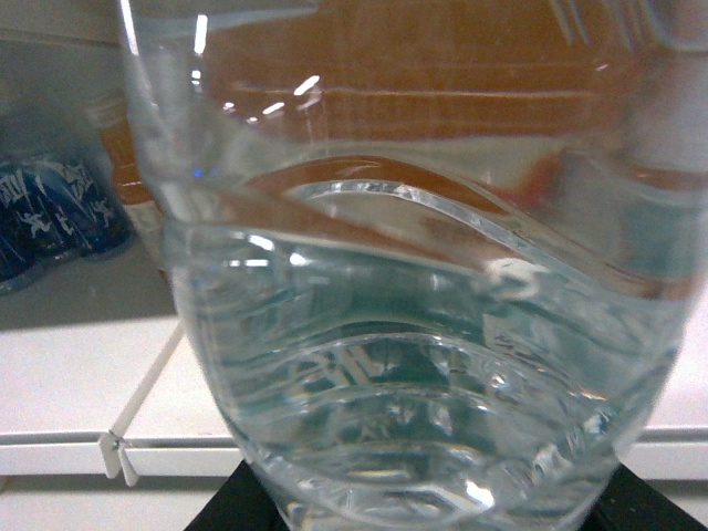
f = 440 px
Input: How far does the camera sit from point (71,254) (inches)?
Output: 22.9 inches
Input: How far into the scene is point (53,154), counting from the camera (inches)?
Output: 19.6 inches
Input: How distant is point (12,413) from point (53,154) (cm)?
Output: 28.6 centimetres
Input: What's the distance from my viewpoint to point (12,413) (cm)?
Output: 38.2 centimetres
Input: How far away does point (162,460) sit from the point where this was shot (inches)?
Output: 13.0 inches
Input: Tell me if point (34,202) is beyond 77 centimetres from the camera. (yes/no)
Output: no
